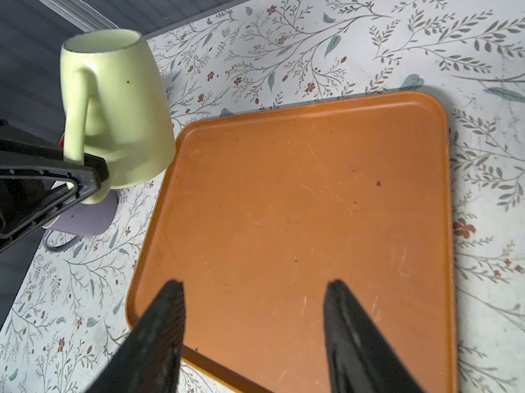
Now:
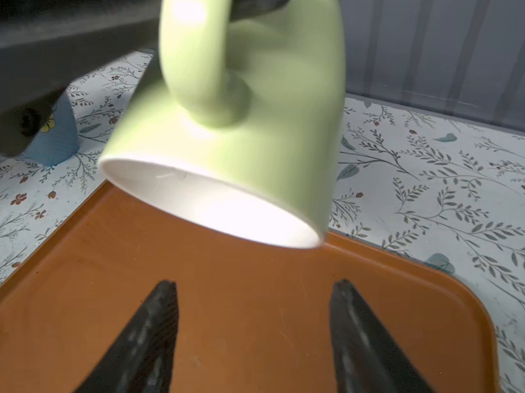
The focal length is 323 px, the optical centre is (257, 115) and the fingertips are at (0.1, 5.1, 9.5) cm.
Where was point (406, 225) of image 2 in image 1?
[383, 64]
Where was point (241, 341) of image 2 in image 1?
[280, 201]
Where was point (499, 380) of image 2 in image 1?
[456, 149]
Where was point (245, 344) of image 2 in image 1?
[283, 202]
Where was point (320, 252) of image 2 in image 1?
[320, 120]
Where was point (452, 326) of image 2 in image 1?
[418, 127]
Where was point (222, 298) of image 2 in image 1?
[263, 182]
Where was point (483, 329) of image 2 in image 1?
[441, 119]
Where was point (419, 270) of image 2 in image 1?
[389, 98]
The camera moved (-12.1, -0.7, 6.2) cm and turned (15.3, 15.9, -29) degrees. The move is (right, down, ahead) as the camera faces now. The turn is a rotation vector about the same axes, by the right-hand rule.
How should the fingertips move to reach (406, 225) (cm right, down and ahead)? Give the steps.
In image 1: (383, 64)
Lens distortion: small
With the camera's turn undone = (383, 64) rotated by (-15.3, -15.9, 29) degrees = (279, 191)
Parallax in x = 279 - 406 = -127 px
Pixels from centre = 279 - 257 = 22 px
Depth = (focal length × move right - pixels from centre × move ahead) / parallax = (323 × (-12.1) - 22 × 6.2) / (-127) = (-3908.3 - 136.4) / (-127) = -4044.7 / (-127) = 31.8 cm
Right of the camera ≈ 14.8 cm
Down from the camera ≈ 10.2 cm
From the fingertips = (right, down, depth) - fingertips = (14.8, 10.2, 31.8) - (0.1, 5.1, 9.5) = (14.7, 5.1, 22.3) cm
Would the fingertips close on that exact spot? no
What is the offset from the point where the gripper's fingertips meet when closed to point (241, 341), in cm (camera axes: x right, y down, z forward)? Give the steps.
In image 1: (280, 201)
Lens distortion: small
With the camera's turn undone = (280, 201) rotated by (-15.3, -15.9, 29) degrees = (113, 281)
Parallax in x = 113 - 241 = -128 px
Pixels from centre = 113 - 257 = -144 px
Depth = (focal length × move right - pixels from centre × move ahead) / parallax = (323 × (-12.1) - (-144) × 6.2) / (-128) = (-3908.3 - (-892.8)) / (-128) = -3015.5 / (-128) = 23.6 cm
Right of the camera ≈ -1.1 cm
Down from the camera ≈ 15.5 cm
From the fingertips = (right, down, depth) - fingertips = (-1.1, 15.5, 23.6) - (0.1, 5.1, 9.5) = (-1.2, 10.4, 14.1) cm
Would the fingertips close on that exact spot? no
